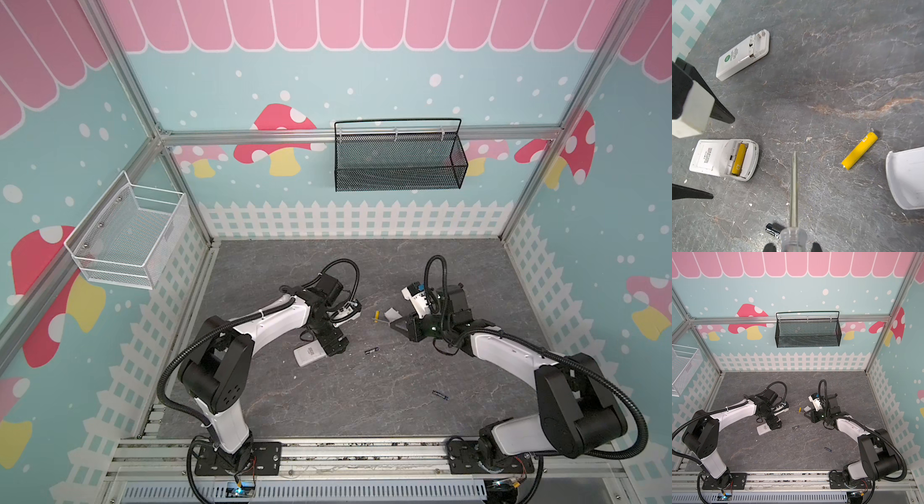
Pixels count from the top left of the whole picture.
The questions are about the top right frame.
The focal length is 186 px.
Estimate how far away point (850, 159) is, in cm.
19.0
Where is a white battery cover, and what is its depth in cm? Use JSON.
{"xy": [919, 177], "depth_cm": 16.0}
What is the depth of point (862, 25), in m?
0.247
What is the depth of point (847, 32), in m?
0.256
